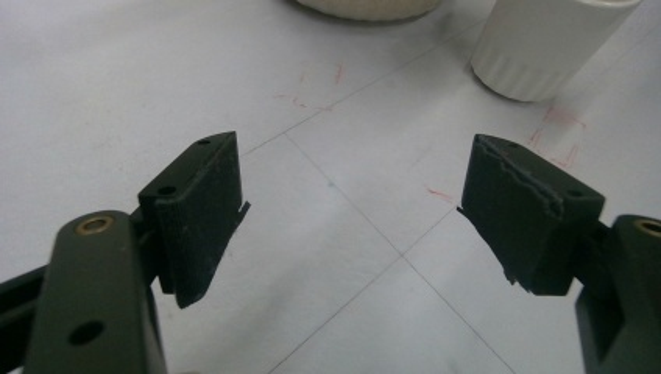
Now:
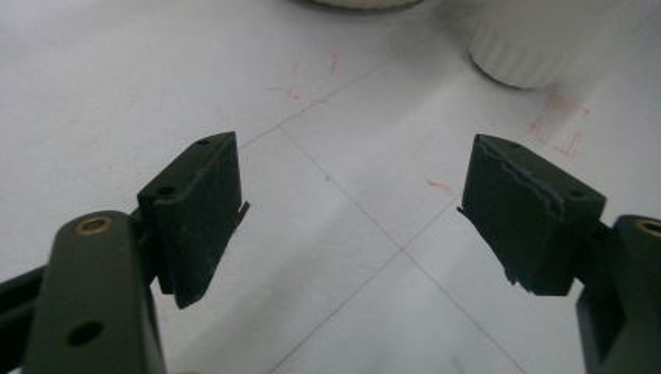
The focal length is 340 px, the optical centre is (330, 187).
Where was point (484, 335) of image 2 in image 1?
[480, 341]
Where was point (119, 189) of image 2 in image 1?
[128, 190]
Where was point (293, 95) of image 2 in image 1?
[299, 103]
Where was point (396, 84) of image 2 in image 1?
[399, 95]
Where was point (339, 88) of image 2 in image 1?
[343, 97]
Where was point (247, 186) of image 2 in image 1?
[251, 190]
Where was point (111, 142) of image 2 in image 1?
[122, 145]
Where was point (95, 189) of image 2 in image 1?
[106, 189]
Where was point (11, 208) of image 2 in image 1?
[25, 206]
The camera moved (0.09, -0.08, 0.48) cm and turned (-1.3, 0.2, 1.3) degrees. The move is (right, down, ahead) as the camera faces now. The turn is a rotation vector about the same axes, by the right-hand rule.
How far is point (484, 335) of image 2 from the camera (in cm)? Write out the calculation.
Match in image 1: (480, 341)
Lens distortion: small
Without the rotation = (480, 341) rotated by (1.3, -0.2, -1.3) degrees = (480, 328)
Shift in y = 328 - 335 = -7 px, too small to triangulate
Depth by eye: about 13.7 cm
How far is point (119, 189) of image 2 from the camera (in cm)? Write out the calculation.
Match in image 1: (128, 190)
Lens distortion: small
Without the rotation = (128, 190) rotated by (1.3, -0.2, -1.3) degrees = (126, 187)
Shift in x = 126 - 119 = 7 px, too small to triangulate
Depth by eye: about 15.8 cm
